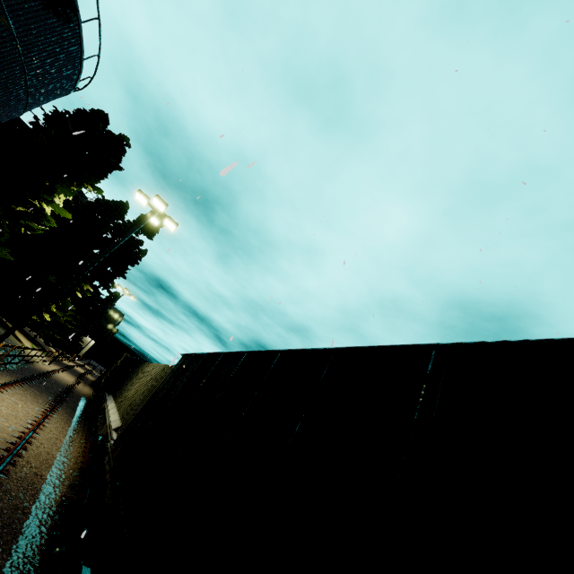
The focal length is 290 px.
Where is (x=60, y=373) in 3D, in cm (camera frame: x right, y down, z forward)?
(-2197, 840, 2784)

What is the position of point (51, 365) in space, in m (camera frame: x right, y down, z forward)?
(-24.39, 8.13, 29.73)

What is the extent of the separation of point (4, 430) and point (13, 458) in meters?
2.00

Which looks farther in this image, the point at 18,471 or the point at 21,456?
the point at 21,456

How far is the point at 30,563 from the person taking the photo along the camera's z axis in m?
4.79

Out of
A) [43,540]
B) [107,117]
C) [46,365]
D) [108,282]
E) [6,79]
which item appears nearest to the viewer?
[43,540]

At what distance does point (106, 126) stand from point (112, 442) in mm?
28291

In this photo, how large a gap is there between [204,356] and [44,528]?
175 inches

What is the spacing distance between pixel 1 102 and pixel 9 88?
88 centimetres

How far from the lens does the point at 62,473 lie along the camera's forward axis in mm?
8570

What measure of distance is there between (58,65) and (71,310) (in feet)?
92.9

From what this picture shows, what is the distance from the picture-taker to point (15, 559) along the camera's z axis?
15.5ft

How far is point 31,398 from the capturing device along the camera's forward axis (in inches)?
535

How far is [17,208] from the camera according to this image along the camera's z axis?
31.1 ft

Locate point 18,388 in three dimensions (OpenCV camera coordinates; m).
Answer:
(-12.78, 4.84, 13.66)

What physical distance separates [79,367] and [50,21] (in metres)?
53.1

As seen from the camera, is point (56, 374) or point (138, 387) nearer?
point (138, 387)

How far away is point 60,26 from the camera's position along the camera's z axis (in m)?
12.8

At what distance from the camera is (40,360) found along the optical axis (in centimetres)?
2755

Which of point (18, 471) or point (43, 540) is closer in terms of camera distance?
point (43, 540)

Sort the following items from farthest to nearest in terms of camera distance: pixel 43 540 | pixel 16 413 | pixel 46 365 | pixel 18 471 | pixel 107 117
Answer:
pixel 46 365 → pixel 107 117 → pixel 16 413 → pixel 18 471 → pixel 43 540

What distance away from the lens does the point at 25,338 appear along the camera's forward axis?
30.3 m

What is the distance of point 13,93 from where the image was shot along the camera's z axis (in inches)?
531
